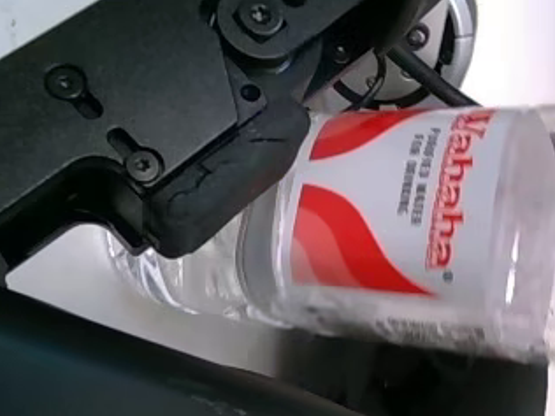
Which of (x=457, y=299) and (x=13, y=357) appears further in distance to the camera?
(x=457, y=299)

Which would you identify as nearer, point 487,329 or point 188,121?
point 188,121

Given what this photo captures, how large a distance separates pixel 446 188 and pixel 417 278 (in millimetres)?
19

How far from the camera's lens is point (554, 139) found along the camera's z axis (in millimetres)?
129

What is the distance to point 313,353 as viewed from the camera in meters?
0.260

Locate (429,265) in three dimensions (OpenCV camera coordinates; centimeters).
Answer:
(2.9, 1.1, 13.1)

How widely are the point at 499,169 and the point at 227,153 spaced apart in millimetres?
64

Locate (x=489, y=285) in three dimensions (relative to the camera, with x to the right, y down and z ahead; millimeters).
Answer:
(40, 15, 127)

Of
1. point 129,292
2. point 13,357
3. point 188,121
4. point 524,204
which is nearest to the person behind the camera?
point 13,357

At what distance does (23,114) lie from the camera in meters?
0.075

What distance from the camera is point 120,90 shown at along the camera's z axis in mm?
79

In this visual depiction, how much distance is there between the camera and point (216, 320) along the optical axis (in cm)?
22.3

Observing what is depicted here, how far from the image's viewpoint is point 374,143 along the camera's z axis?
0.143 metres

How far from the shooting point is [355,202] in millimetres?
140

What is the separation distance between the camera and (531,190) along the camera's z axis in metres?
0.125

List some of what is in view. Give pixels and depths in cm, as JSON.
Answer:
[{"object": "bottle", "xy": [501, 248], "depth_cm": 12.5}]
